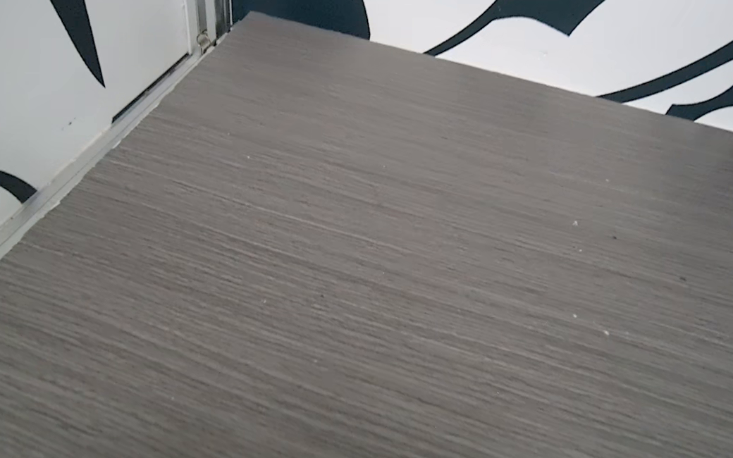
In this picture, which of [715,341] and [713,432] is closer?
[713,432]

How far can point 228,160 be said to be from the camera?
27.4cm

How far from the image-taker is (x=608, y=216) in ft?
0.984

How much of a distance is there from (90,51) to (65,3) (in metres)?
0.032

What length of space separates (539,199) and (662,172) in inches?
4.20

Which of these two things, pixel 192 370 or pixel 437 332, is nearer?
pixel 192 370

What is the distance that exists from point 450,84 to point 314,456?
0.952 ft

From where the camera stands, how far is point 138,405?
6.50 inches

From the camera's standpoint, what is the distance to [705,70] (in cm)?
39.0

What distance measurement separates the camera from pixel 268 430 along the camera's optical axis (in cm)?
16.8

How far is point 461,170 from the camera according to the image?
305mm

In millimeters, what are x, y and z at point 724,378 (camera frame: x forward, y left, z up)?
(230, -158, -64)

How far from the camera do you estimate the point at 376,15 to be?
41.2 centimetres

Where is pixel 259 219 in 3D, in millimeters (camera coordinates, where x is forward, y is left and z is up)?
(244, 57, 5)

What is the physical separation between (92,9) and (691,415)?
1.255ft

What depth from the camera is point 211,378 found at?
0.585ft

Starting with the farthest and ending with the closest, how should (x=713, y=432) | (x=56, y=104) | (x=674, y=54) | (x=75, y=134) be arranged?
(x=674, y=54)
(x=75, y=134)
(x=56, y=104)
(x=713, y=432)

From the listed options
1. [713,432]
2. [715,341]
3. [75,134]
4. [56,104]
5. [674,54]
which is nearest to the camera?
[713,432]

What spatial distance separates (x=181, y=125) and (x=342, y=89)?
0.119 metres

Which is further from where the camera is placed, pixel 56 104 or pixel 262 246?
pixel 56 104

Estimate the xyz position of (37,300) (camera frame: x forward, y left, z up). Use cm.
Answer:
(18.7, 14.2, -2.9)

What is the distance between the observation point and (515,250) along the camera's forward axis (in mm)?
263
